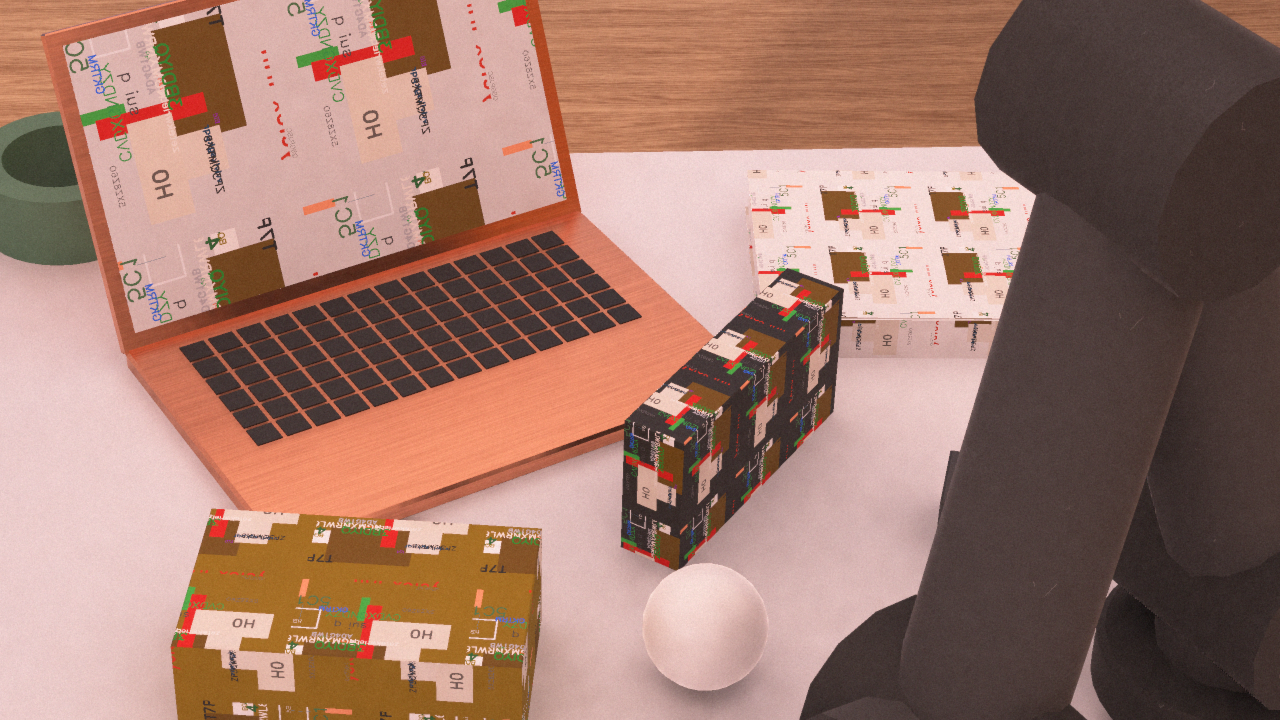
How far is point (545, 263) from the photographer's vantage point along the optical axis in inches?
69.42

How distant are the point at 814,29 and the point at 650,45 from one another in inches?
8.98

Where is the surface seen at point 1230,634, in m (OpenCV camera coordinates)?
(0.294, 0.136, 1.370)

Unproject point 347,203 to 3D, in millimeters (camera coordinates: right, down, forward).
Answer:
(-184, -98, 1734)

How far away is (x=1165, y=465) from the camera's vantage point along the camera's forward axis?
1.320m

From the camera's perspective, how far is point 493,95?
177.4cm

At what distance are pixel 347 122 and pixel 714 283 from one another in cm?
25.6

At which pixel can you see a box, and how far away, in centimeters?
[729,418], 153.0 centimeters

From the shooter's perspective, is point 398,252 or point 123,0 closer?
point 398,252

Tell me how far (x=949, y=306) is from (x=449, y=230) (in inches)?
12.78

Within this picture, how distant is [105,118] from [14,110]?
1915mm

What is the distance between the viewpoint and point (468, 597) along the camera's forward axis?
1.418m

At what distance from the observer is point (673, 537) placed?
152.9cm

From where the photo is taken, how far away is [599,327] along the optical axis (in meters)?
1.708

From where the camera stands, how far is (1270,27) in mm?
3760

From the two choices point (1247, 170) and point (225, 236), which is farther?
point (225, 236)

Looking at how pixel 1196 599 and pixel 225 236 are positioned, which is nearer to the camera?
pixel 1196 599

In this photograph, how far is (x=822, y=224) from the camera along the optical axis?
177.8 centimetres
